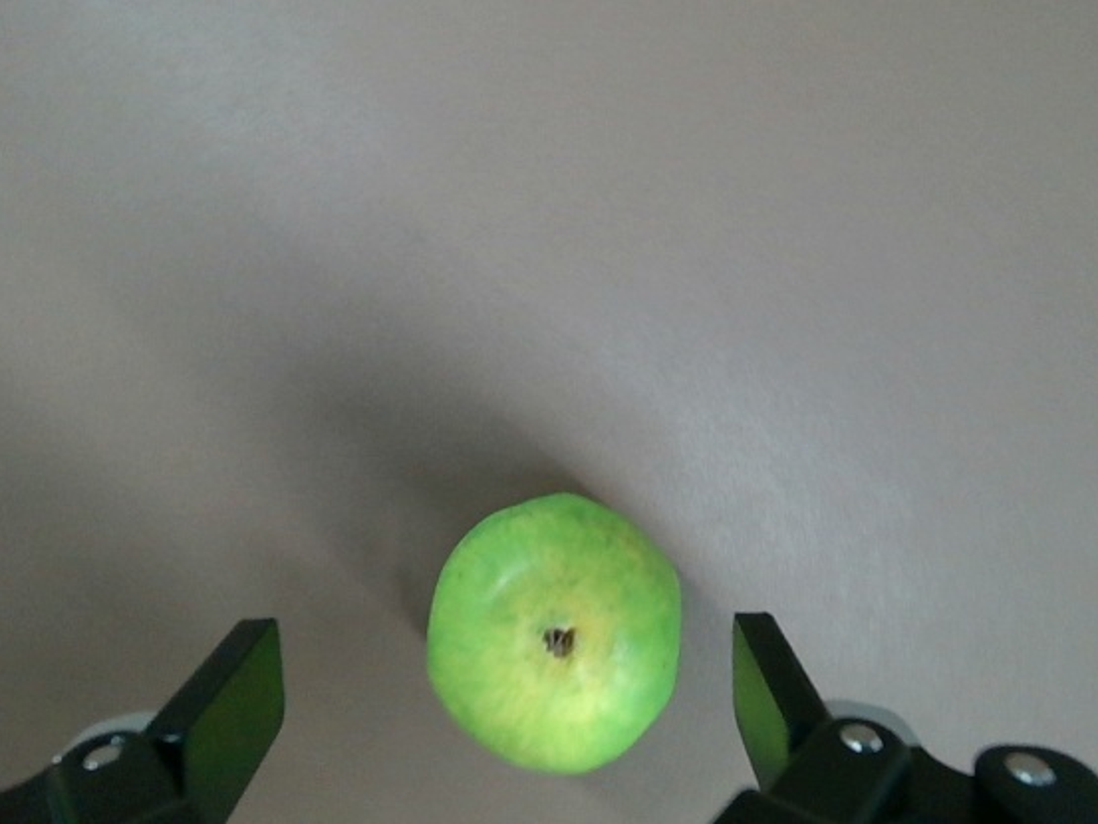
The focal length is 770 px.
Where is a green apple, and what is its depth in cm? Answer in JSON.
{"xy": [556, 606], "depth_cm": 20.3}
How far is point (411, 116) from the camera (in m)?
0.296
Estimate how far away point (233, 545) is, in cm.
28.0
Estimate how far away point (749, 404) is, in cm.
27.2
